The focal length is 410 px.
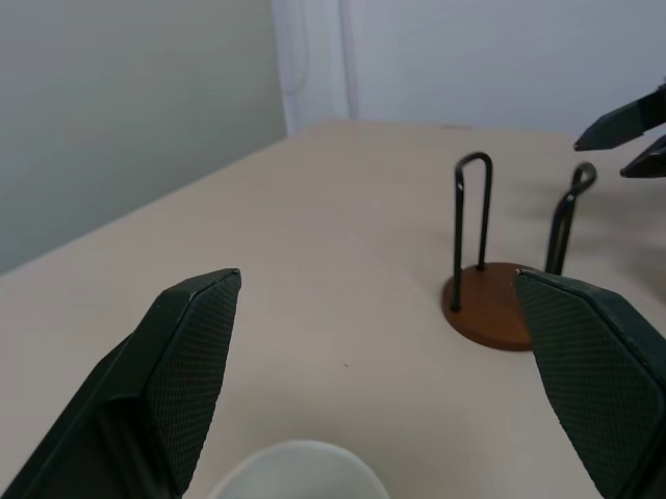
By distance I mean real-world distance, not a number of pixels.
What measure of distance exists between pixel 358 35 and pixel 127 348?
37.67 inches

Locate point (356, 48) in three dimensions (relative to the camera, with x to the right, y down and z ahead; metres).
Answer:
(0.051, -0.448, 0.900)

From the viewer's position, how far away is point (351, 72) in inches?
36.81

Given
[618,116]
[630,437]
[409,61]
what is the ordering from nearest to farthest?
[630,437]
[618,116]
[409,61]

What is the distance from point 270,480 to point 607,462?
153mm

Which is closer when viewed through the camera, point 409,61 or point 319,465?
point 319,465

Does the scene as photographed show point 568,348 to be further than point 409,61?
No

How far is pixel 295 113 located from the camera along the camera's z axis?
3.497 feet

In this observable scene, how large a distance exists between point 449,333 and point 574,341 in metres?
0.247

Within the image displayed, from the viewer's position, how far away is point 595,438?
0.072 meters

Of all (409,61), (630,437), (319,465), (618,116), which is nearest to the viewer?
(630,437)

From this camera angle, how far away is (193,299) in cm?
7.6

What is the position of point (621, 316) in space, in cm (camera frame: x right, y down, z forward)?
(5.0, 1.1, 7.0)

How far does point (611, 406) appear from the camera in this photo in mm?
67

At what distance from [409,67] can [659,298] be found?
27.46 inches

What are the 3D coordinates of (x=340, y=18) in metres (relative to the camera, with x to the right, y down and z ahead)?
(0.016, -0.509, 0.887)

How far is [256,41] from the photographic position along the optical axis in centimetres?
90.9

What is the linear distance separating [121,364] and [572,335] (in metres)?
0.080

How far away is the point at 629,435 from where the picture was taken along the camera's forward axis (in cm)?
6.4

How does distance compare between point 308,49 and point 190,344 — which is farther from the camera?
point 308,49

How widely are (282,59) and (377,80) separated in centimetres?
24.9

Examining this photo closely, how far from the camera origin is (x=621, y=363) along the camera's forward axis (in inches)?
2.56

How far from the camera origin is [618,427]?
0.066 metres
